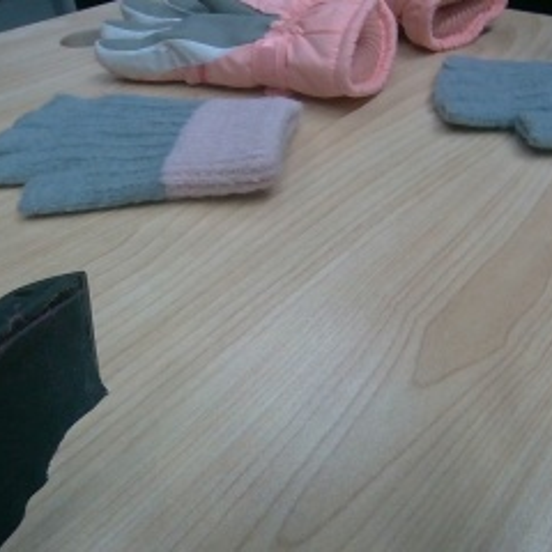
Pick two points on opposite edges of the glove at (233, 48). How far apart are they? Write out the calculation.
Real span ~ 19.0 cm
Endpoints: (97, 48), (394, 48)
Span in the image = 394 - 97 = 297 px
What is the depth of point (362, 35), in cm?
28.5
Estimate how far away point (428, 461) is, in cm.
13.0
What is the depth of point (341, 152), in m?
0.25
